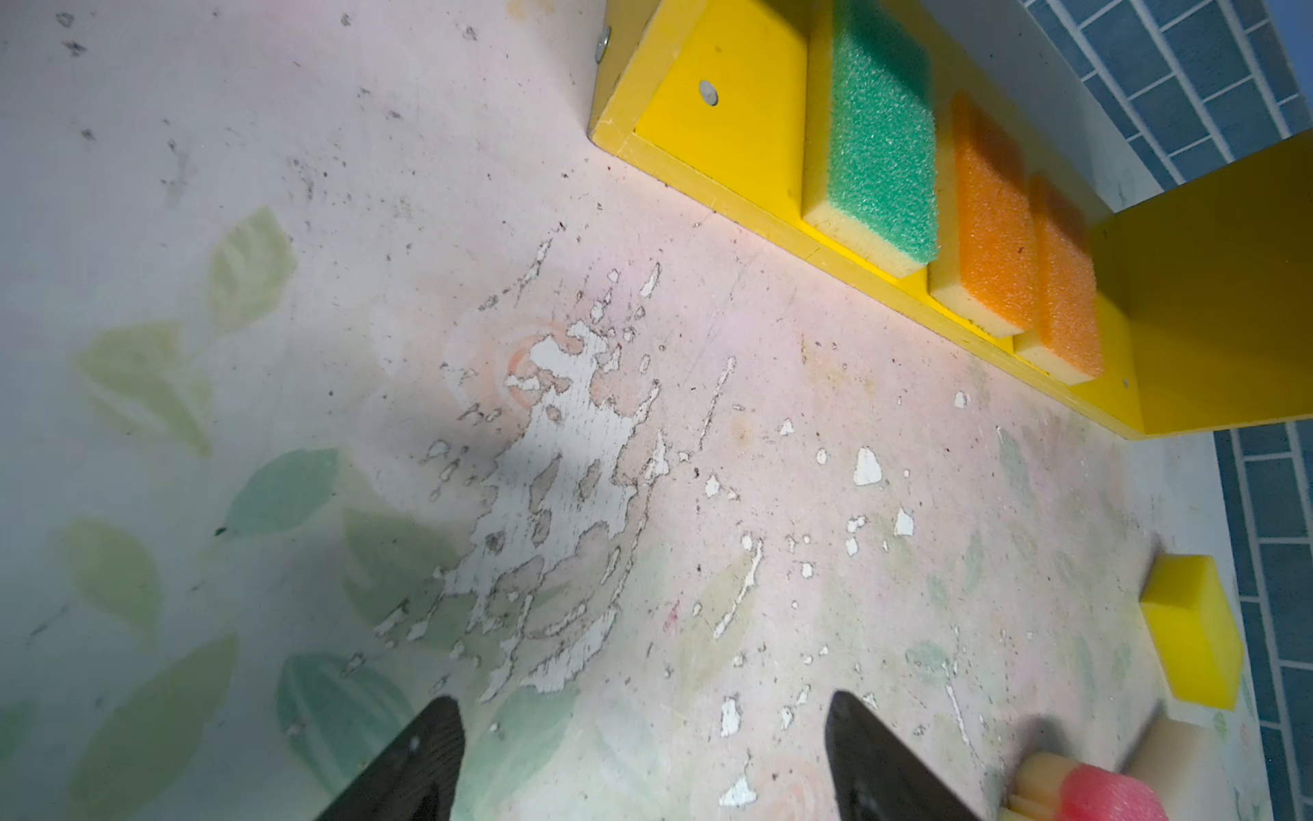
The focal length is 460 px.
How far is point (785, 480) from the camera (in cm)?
19.7
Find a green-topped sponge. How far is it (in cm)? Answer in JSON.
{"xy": [868, 161], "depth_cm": 20.1}
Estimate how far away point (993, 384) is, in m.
0.297
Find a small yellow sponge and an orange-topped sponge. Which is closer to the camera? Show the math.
Small yellow sponge: at (1183, 603), depth ≈ 34.7 cm
Orange-topped sponge: at (982, 271), depth ≈ 24.1 cm
Compare the depths: 24.1 < 34.7
Closer: orange-topped sponge
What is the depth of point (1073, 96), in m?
0.443
